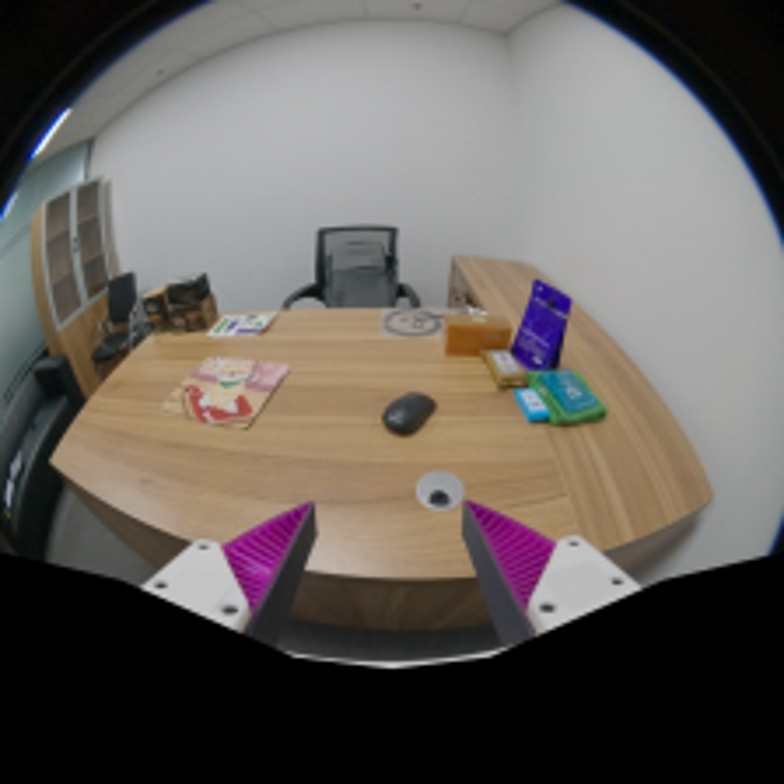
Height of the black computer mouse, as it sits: 3.1 centimeters
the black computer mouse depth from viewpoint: 50.2 centimeters
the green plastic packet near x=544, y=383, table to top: 3.4 centimeters
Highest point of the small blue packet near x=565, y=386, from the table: 3.4 centimeters
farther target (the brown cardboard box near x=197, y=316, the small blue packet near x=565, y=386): The brown cardboard box
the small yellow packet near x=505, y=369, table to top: 3.1 centimeters
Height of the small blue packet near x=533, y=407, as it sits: 2.1 centimeters
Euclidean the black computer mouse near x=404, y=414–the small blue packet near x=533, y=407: 24.6 centimeters
